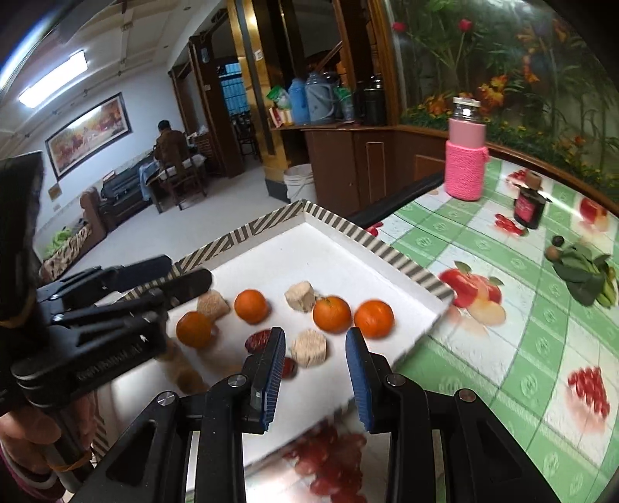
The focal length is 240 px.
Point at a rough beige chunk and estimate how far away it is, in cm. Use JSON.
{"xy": [308, 350], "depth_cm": 17.2}
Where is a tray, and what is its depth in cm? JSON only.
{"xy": [300, 242], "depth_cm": 29.6}
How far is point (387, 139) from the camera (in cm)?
115.7
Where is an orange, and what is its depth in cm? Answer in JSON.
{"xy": [250, 304], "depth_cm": 20.5}
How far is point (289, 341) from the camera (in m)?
0.198
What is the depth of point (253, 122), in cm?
186.0
